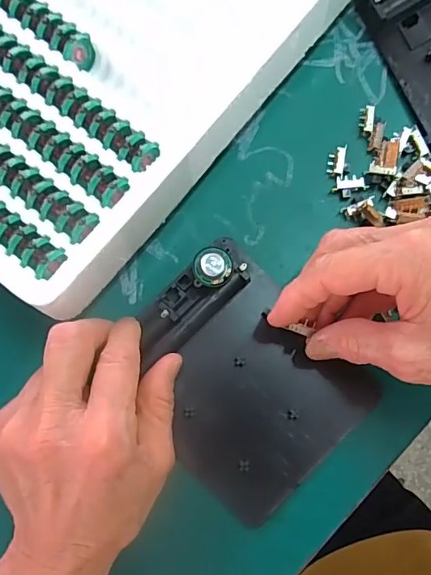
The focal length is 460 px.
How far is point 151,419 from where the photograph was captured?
23.2cm

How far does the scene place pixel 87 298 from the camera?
0.252m

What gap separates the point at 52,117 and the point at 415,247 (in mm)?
199

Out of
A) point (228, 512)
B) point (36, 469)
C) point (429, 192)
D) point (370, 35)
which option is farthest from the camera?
point (370, 35)

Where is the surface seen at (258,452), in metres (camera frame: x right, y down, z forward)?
(0.024, 0.094, 0.245)

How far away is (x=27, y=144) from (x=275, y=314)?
0.157 meters

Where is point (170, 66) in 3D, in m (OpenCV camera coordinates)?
(-0.024, -0.124, 0.292)

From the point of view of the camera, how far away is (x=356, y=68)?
30.5 centimetres

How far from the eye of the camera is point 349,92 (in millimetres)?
301

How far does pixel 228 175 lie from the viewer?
0.947 ft

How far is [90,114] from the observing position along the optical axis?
10.45 inches

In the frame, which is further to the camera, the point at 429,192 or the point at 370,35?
the point at 370,35

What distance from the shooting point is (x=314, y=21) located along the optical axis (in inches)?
10.79

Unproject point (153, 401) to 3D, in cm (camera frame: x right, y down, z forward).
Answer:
(-3.2, 6.0, 23.5)

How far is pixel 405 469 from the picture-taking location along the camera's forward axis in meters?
0.932

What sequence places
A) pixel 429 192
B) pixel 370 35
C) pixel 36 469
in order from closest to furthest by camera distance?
pixel 36 469 < pixel 429 192 < pixel 370 35

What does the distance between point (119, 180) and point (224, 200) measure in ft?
0.207

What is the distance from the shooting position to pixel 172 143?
256mm

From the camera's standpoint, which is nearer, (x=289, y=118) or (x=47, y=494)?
(x=47, y=494)

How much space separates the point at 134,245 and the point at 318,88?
155mm

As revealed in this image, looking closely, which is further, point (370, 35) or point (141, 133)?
point (370, 35)

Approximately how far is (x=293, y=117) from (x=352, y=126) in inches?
1.43

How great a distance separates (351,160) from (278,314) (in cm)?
12.1
